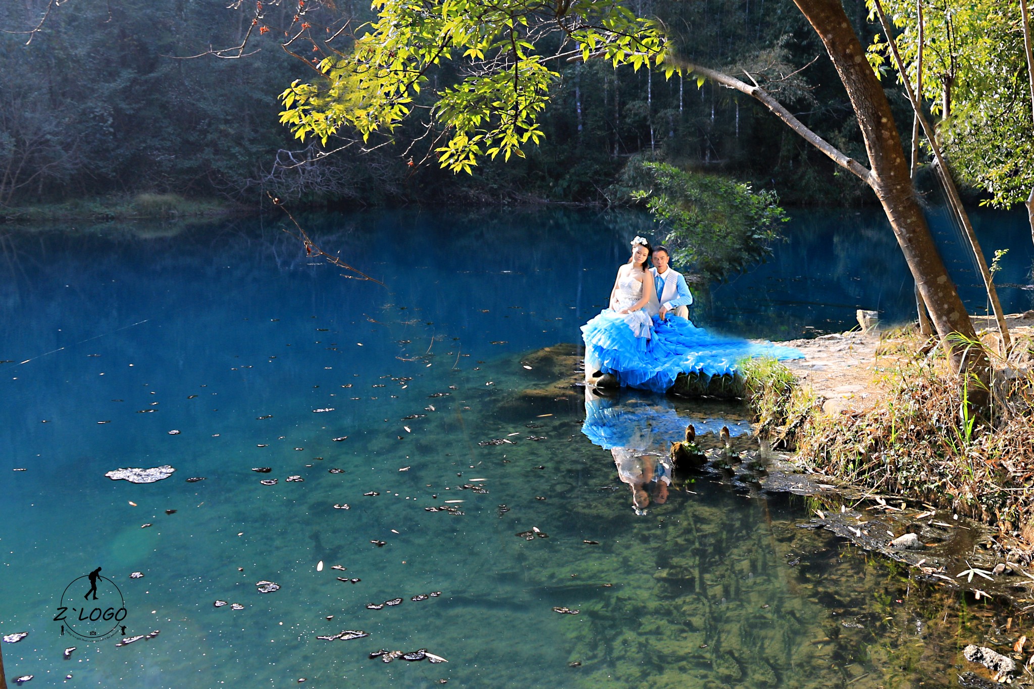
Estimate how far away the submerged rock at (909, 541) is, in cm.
469.1
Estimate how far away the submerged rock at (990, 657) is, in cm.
361.3
